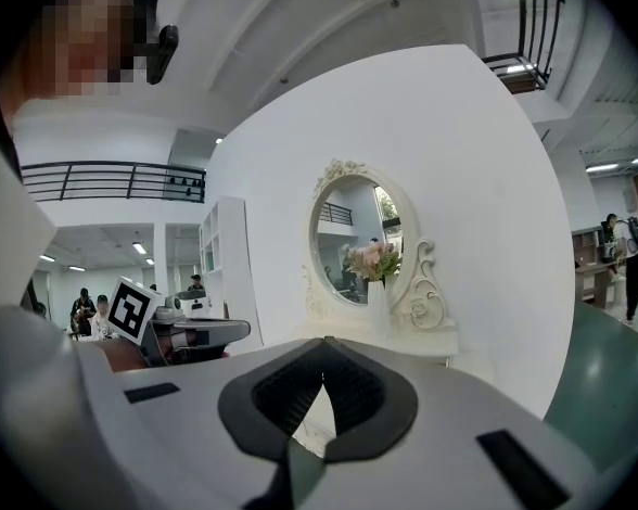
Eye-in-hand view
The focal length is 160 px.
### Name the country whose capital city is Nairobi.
Nairobi is the capital of Kenya.

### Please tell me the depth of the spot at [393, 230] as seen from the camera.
0.588 m

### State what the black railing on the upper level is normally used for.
keeping people from falling

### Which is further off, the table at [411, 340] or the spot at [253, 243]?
the spot at [253, 243]

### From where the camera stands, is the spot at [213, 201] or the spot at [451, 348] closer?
the spot at [451, 348]

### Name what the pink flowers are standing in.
a white vase

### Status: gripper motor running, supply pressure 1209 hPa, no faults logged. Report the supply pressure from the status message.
The supply pressure is 1209 hPa.

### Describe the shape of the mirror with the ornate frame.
oval

